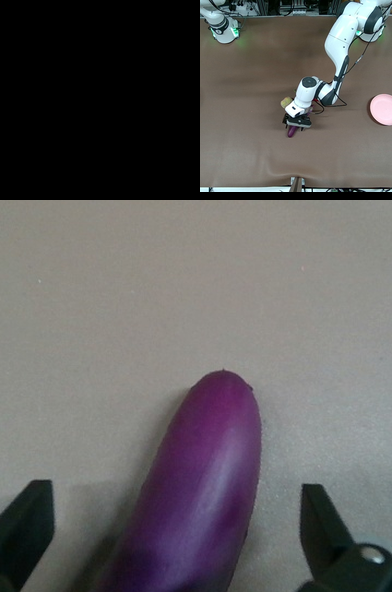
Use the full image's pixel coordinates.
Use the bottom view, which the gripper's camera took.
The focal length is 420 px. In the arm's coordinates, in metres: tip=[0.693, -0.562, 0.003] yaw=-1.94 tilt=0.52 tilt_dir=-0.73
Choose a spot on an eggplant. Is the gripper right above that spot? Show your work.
Eggplant: at (206, 488)
Spot straight below the gripper: (178, 508)
Error right in the picture ~ 0.005 m
Error up in the picture ~ 0.005 m
Picture right, in the arm's axes = (cos(yaw), sin(yaw)) = (cos(-1.94), sin(-1.94)) = (-0.361, -0.933)
Picture up, in the arm's axes = (-sin(yaw), cos(yaw)) = (0.933, -0.361)
Move = error right * picture right + error up * picture up = 0.005 * (-0.361, -0.933) + 0.005 * (0.933, -0.361) = (0.003, -0.006) m
New position = tip + move = (0.693, -0.562) + (0.003, -0.006) = (0.696, -0.568) m
Length of the move = sqrt(0.003**2 + (-0.006)**2) = 0.007 m
Lined up (within 0.02 m)? 0.007 < 0.02, so yes
